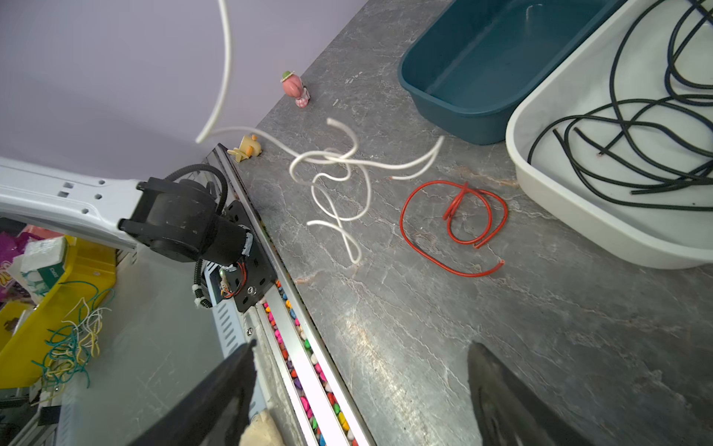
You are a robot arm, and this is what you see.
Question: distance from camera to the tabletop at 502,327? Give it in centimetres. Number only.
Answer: 21.6

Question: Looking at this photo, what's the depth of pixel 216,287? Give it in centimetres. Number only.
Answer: 41.0

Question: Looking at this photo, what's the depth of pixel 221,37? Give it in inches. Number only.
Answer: 19.6

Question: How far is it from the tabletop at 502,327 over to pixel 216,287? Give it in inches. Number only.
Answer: 16.1

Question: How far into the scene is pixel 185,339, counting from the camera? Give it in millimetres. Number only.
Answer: 390

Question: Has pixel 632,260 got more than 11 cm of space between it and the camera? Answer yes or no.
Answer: Yes

